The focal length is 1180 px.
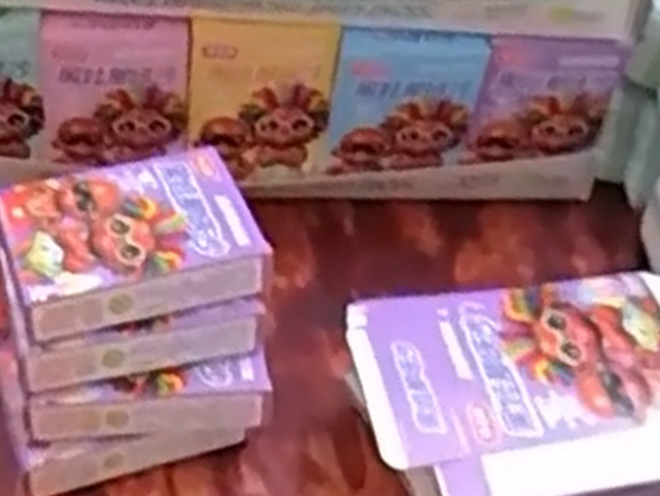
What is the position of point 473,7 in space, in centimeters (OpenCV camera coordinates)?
(6.2, -10.5, 51.7)

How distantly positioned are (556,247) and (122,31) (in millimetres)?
231

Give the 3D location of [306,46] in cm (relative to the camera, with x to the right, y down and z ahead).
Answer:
(-1.0, -8.9, 51.9)

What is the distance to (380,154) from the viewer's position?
560 mm

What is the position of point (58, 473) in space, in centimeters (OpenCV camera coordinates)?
(-10.2, 8.4, 44.1)

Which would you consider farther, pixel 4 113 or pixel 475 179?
pixel 475 179

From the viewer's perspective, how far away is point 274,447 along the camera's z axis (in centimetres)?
47.7

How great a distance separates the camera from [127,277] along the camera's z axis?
1.368 feet

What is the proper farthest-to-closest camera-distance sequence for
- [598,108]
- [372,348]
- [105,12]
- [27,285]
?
1. [598,108]
2. [105,12]
3. [372,348]
4. [27,285]

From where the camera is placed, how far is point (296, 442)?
18.98 inches

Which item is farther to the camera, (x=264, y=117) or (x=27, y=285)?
(x=264, y=117)

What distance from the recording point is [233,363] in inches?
17.56

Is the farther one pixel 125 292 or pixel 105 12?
pixel 105 12

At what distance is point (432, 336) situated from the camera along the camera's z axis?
452mm

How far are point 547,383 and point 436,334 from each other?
0.044 metres

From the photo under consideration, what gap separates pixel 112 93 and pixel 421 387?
0.656 feet

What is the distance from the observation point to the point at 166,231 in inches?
17.06

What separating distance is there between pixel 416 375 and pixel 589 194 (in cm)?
20.7

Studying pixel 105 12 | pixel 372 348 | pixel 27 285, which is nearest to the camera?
pixel 27 285

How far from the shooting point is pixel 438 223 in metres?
0.594

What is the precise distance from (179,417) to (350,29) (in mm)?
188

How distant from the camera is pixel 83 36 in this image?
51.0 cm

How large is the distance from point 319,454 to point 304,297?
0.267ft
